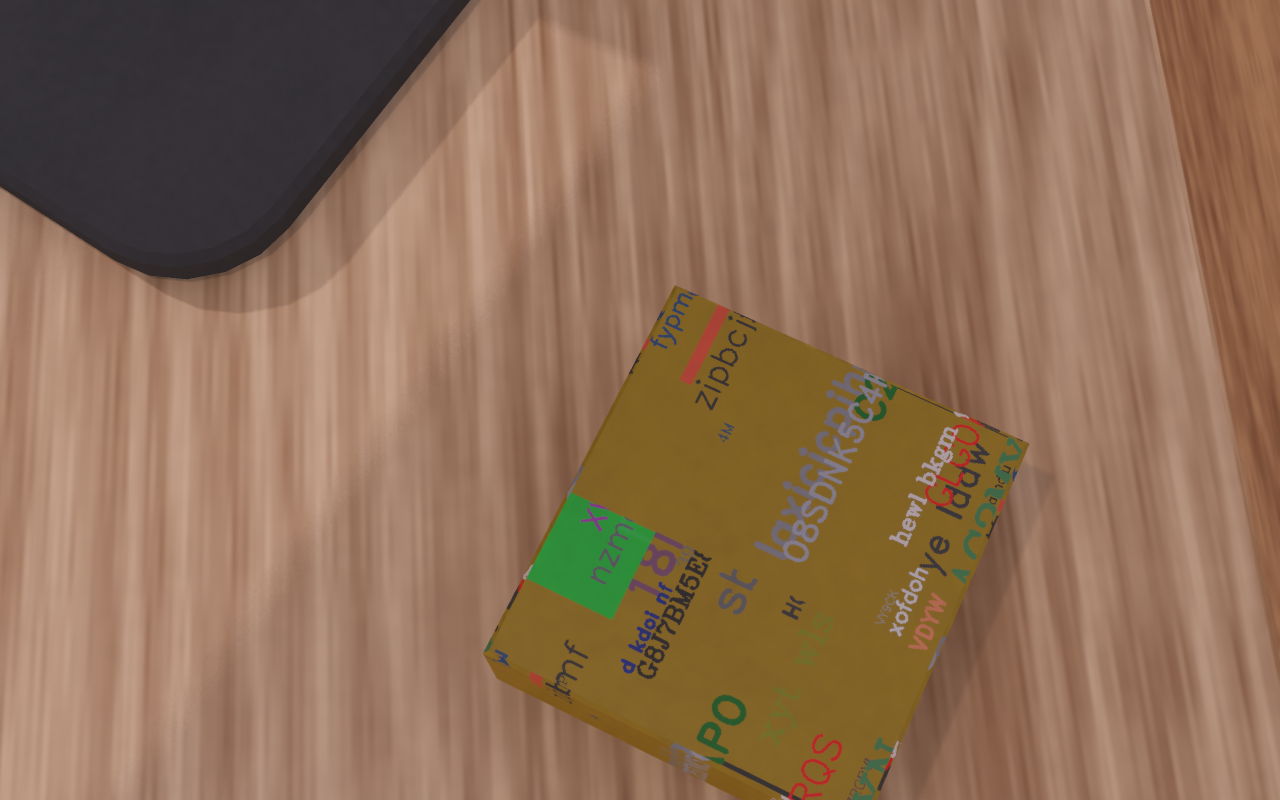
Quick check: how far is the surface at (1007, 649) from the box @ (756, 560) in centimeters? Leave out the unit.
5.8

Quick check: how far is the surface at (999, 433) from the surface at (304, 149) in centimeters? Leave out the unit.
15.1

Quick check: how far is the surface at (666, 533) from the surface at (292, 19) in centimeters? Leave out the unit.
14.2

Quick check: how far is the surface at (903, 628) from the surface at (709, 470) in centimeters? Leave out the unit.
4.4

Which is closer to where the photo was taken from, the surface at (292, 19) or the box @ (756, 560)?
box @ (756, 560)

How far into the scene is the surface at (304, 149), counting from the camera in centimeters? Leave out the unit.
32.9

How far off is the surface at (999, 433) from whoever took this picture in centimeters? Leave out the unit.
28.9

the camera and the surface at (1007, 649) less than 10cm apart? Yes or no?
no

